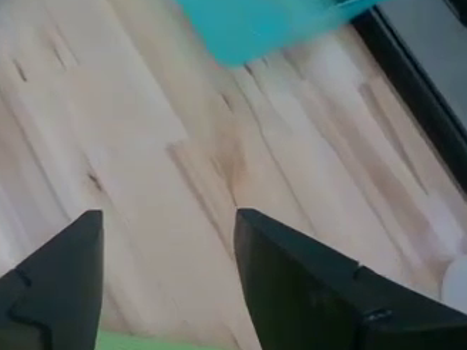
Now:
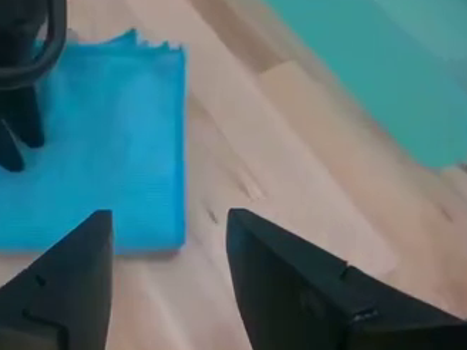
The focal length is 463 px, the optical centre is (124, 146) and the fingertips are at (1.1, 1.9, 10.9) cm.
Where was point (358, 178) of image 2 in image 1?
[162, 61]
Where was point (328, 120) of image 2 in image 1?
[144, 7]
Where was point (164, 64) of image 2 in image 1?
out of view
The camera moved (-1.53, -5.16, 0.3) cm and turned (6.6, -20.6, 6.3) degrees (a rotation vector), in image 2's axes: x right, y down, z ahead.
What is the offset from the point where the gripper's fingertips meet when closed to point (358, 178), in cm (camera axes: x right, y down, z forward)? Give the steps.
Same point in image 1: (162, 61)
Lens distortion: small
Corrected for the turn = (162, 61) rotated by (-6.6, 20.6, -6.3) degrees = (333, 96)
Shift in y = 96 − 178 = -82 px
Pixels from centre = 96 − 146 = -50 px
Depth = (focal length × move down − pixels from centre × move ahead) / shift = (463 × (-5.16) − (-50) × 0.3) / (-82) = (-2389.08 − (-15)) / (-82) = -2374.08 / (-82) = 29.0 cm
Right of the camera = (x − centre x) × depth / focal length = (358 − 124) × 29.0 / 463 = 14.7 cm
Down from the camera = (y − centre y) × depth / focal length = (178 − 146) × 29.0 / 463 = 2.0 cm
Offset = (right, down, depth) − fingertips = (14.7, 2.0, 29.0) − (1.1, 1.9, 10.9) = (13.6, 0.1, 18.1) cm
Is that point where the fingertips would close? no
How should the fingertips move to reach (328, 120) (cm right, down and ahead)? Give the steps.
Same point in image 1: (144, 7)
Lens distortion: small
Corrected for the turn = (144, 7) rotated by (-6.6, 20.6, -6.3) degrees = (304, 44)
Shift in y = 44 − 120 = -76 px
Pixels from centre = 44 − 146 = -102 px
Depth = (focal length × move down − pixels from centre × move ahead) / shift = (463 × (-5.16) − (-102) × 0.3) / (-76) = (-2389.08 − (-30.6)) / (-76) = -2358.48 / (-76) = 31.0 cm
Right of the camera = (x − centre x) × depth / focal length = (328 − 124) × 31.0 / 463 = 13.7 cm
Down from the camera = (y − centre y) × depth / focal length = (120 − 146) × 31.0 / 463 = -1.7 cm
Offset = (right, down, depth) − fingertips = (13.7, -1.7, 31.0) − (1.1, 1.9, 10.9) = (12.6, -3.6, 20.1) cm
Is that point where the fingertips would close? no
